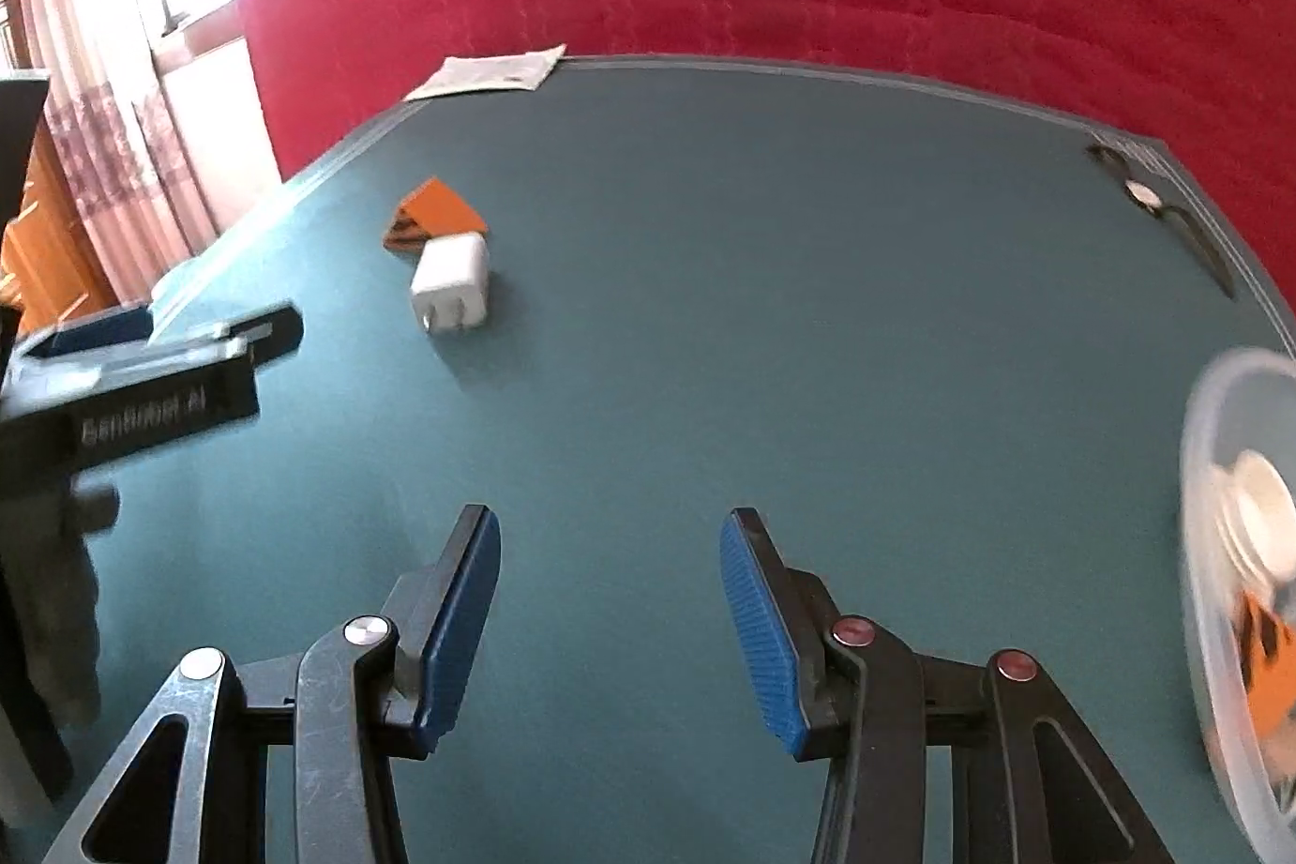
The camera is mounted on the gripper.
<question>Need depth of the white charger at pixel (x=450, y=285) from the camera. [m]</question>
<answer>0.228</answer>
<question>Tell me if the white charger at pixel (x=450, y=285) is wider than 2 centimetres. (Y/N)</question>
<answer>Y</answer>
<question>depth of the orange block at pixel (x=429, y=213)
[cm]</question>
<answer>28.5</answer>
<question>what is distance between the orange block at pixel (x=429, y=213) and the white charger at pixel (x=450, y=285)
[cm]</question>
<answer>8.0</answer>
